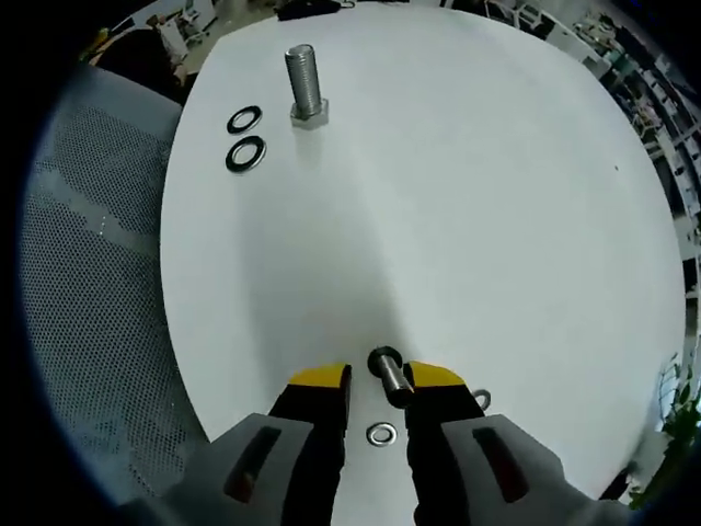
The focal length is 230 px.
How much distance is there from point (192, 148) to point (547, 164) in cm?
35.7

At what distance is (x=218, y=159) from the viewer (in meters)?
0.154

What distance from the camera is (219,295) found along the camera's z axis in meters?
0.134

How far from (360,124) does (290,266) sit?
124mm

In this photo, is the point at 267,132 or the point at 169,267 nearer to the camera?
the point at 169,267

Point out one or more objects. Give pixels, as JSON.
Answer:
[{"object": "mesh chair", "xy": [99, 274]}]

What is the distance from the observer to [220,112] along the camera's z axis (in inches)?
6.55

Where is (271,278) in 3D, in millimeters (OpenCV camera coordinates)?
(-61, 10, 138)

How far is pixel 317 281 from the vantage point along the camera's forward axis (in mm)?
139

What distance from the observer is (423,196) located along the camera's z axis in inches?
6.02

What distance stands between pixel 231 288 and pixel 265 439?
4.49 inches

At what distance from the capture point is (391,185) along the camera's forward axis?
0.153 metres

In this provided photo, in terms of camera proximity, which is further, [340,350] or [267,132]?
[267,132]

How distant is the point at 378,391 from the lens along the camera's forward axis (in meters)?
0.128

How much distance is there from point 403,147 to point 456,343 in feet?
0.478

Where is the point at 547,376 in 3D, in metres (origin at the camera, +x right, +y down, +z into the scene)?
(0.149, 0.094, 0.131)

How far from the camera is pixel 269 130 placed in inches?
6.32
